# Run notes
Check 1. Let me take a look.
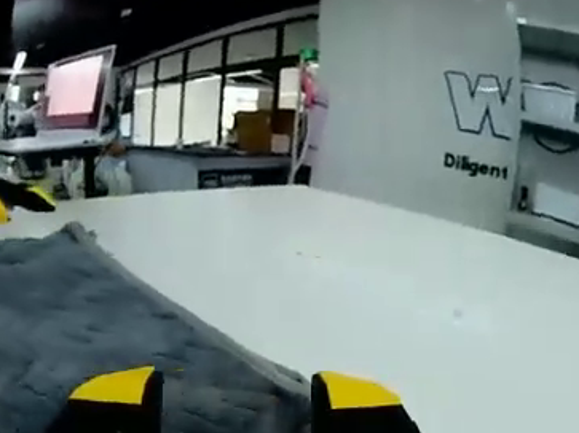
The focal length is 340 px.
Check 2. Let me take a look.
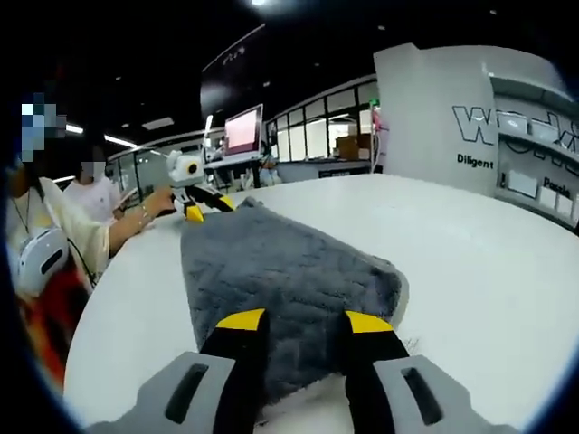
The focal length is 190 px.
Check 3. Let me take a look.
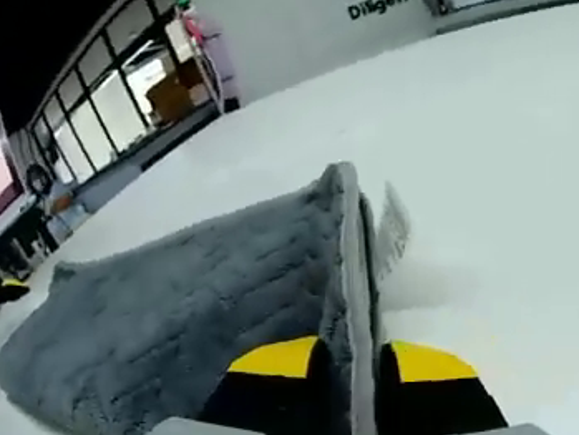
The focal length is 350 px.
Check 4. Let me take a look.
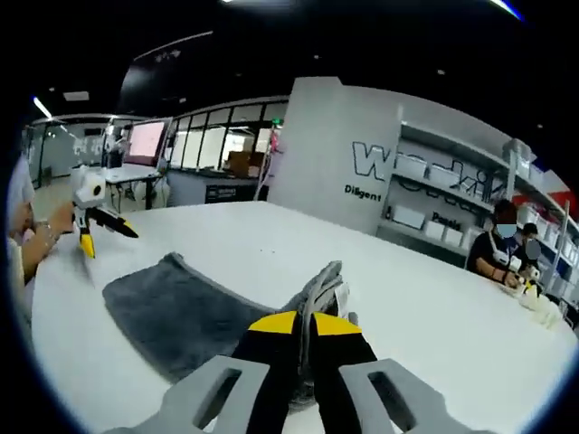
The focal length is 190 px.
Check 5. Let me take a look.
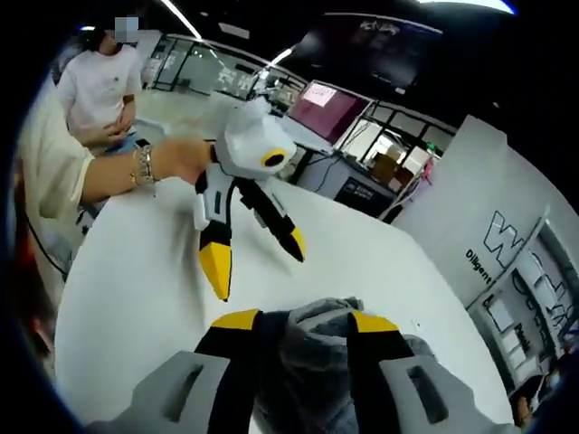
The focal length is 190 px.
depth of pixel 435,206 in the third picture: 7.5 inches
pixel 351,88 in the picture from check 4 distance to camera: 86.4 inches
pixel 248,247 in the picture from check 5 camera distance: 10.9 inches
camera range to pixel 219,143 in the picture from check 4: 158.3 inches
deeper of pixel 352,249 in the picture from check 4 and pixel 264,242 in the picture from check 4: pixel 352,249 in the picture from check 4
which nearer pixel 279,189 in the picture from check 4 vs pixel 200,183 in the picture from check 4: pixel 200,183 in the picture from check 4
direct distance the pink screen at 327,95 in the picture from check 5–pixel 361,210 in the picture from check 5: 76.8 inches
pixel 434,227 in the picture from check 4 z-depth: 71.8 inches
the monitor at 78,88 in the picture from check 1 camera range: 28.6 inches
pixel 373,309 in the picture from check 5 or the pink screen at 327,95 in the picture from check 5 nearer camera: pixel 373,309 in the picture from check 5
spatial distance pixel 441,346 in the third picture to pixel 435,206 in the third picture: 3.8 inches
